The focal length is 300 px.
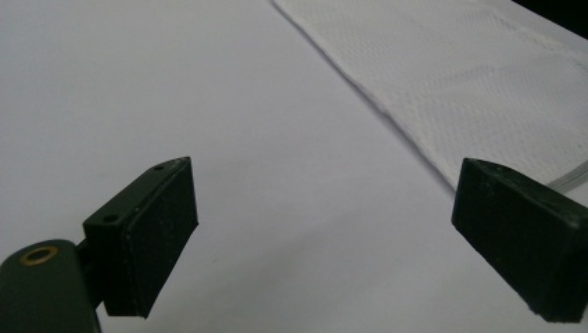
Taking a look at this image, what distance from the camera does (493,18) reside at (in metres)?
0.395

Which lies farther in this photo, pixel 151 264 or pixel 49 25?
pixel 49 25

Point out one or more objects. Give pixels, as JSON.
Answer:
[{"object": "mesh bag", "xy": [470, 77]}]

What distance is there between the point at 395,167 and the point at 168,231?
0.544 ft

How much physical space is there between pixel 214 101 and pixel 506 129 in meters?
0.242

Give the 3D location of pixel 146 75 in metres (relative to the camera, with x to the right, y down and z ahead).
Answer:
(-0.116, -0.072, 0.235)

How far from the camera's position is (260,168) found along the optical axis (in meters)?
0.194

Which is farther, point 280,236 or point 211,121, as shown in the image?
point 211,121

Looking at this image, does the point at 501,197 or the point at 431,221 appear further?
the point at 431,221

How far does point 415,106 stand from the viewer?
25.5 centimetres

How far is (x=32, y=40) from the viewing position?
0.245 meters

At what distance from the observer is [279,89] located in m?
0.245

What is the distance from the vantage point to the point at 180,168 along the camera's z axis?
0.091 m

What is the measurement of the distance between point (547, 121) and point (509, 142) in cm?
6.2

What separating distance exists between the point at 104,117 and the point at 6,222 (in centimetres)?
8.3

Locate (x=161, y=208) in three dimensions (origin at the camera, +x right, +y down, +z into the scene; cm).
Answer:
(-3.5, 1.1, 7.9)

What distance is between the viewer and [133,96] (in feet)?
0.721

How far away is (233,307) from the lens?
0.467ft
